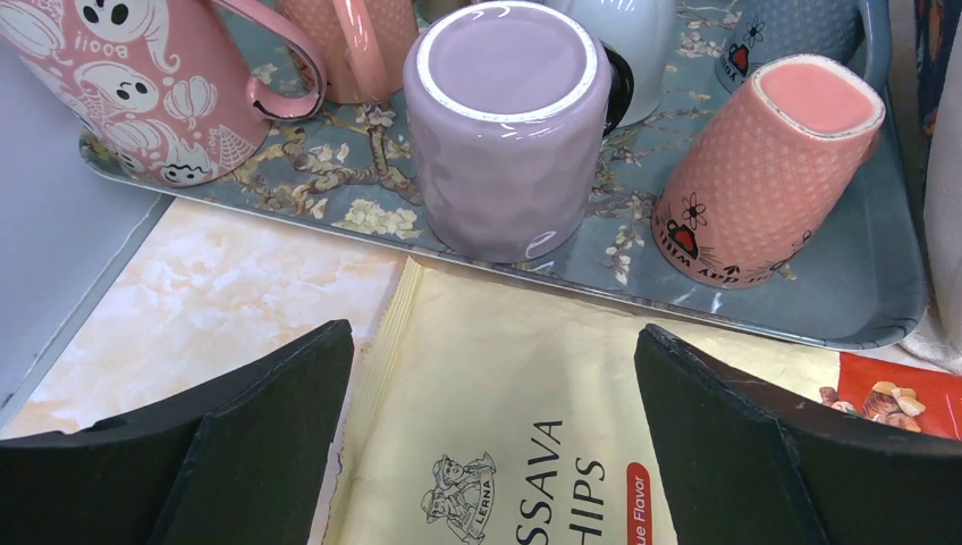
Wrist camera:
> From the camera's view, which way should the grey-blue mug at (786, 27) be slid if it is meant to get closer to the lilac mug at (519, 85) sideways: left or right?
left
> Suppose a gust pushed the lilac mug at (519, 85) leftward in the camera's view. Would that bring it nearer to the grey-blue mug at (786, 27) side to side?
no
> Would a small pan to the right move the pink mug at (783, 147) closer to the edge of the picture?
no
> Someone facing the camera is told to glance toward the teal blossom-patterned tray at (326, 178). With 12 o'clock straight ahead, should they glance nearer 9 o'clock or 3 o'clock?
3 o'clock
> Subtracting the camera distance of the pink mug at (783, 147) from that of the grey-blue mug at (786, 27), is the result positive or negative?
positive
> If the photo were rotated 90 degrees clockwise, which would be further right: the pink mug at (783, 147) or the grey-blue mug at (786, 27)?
the grey-blue mug
